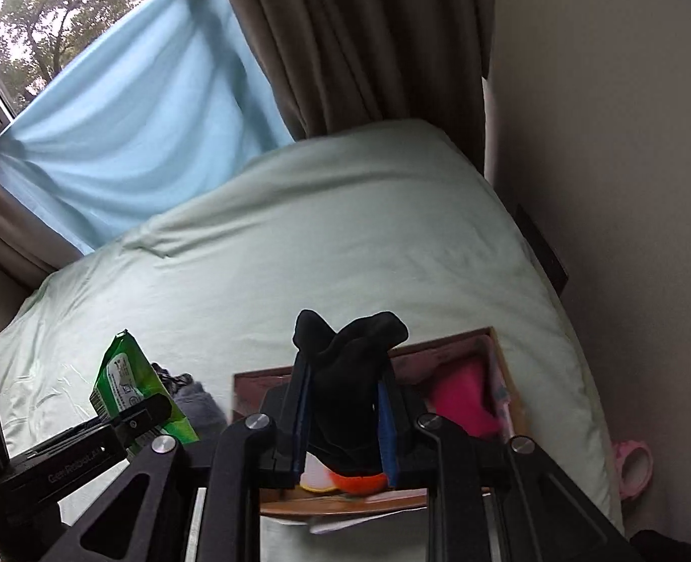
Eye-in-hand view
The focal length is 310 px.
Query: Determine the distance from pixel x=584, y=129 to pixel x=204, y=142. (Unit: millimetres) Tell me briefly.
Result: 1035 millimeters or so.
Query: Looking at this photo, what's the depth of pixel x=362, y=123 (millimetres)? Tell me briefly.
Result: Roughly 726 millimeters from the viewpoint.
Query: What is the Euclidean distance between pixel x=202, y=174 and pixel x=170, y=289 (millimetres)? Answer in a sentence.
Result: My estimate is 539 millimeters.
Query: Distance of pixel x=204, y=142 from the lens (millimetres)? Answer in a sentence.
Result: I'd say 875 millimeters.
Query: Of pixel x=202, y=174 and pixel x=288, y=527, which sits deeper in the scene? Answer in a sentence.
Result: Pixel x=202, y=174 lies farther out.
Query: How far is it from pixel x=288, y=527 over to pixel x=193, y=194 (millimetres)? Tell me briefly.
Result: 1073 millimeters
